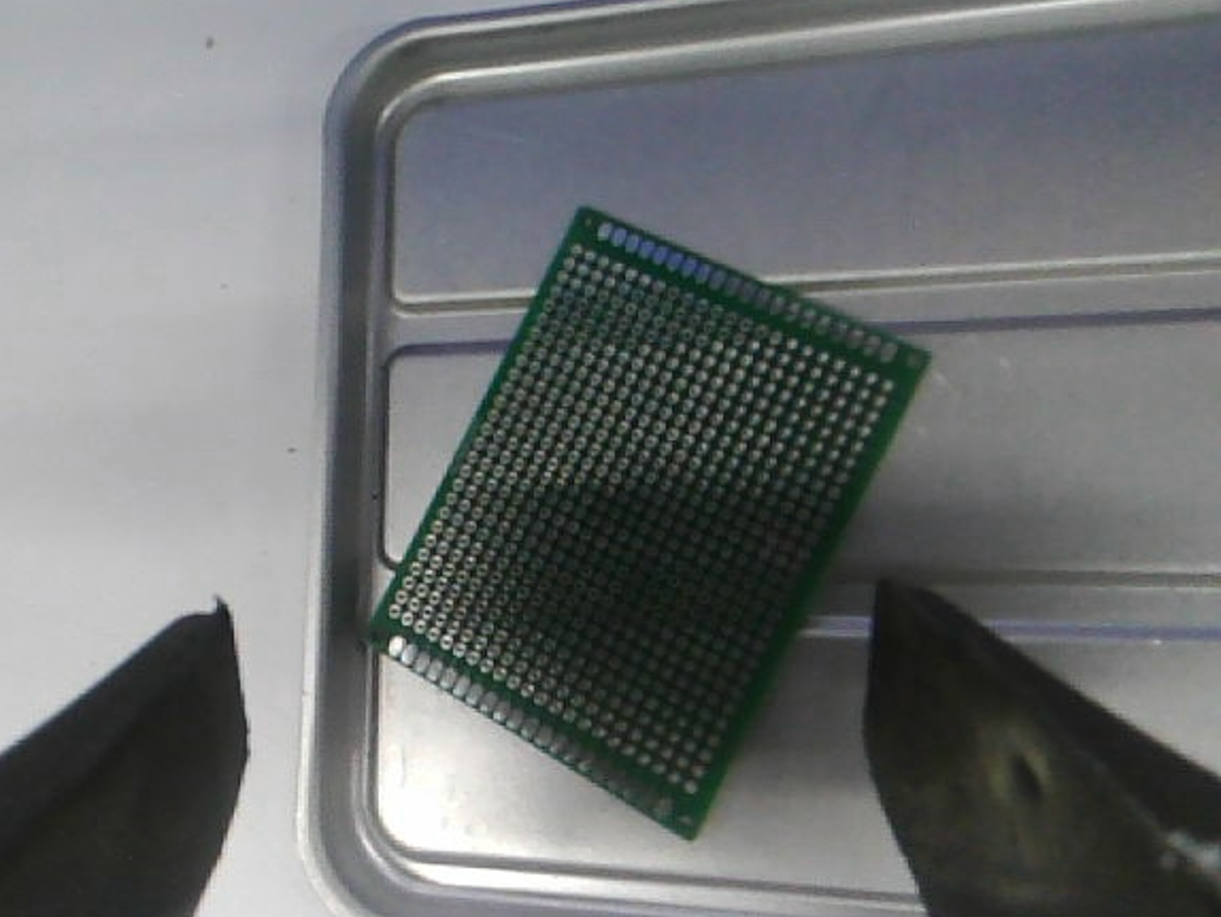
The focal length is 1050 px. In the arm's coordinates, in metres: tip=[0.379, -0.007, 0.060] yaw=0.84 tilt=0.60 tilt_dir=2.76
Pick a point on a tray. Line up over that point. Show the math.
Tray: pixel (962, 149)
Going straight down, the gripper lands at: (630, 658)
Offset right in the picture ≈ 0.055 m
Offset up in the picture ≈ 0.075 m
Picture right, in the arm's axes = (cos(yaw), sin(yaw)) = (cos(0.84), sin(0.84)) = (0.667, 0.745)
Picture up, in the arm's axes = (-sin(yaw), cos(yaw)) = (-0.745, 0.667)
Move = offset right × picture right + offset up × picture up = 0.055 × (0.667, 0.745) + 0.075 × (-0.745, 0.667) = (-0.019, 0.091) m
Goal = tip + move = (0.379, -0.007) + (-0.019, 0.091) = (0.360, 0.084) m
Length of the move = √((-0.019)² + 0.091²) = 0.093 m
Lined up before moving (within 0.02 m)? 0.093 ≥ 0.02, so no
